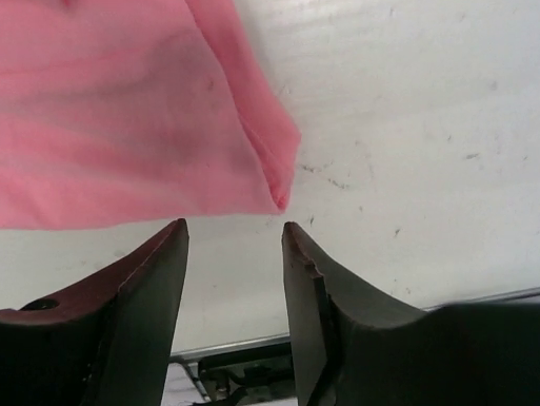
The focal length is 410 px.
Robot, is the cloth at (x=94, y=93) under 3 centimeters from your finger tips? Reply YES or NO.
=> NO
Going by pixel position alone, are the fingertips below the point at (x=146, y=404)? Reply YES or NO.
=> NO
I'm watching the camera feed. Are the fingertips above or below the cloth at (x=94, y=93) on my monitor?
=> below
